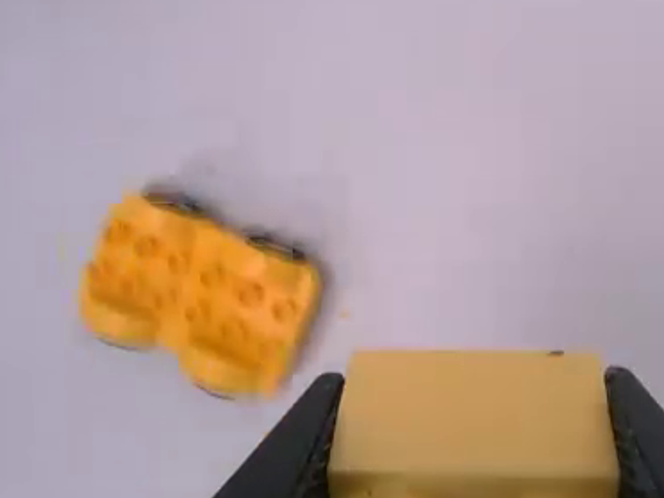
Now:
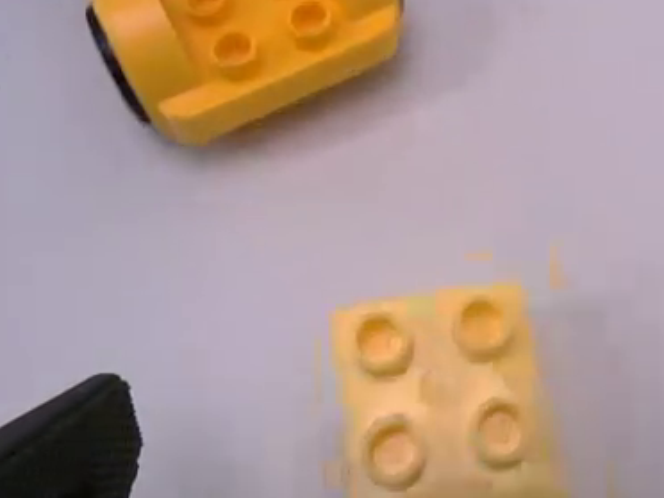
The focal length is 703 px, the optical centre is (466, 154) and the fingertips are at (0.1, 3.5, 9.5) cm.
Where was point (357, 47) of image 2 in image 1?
[307, 307]
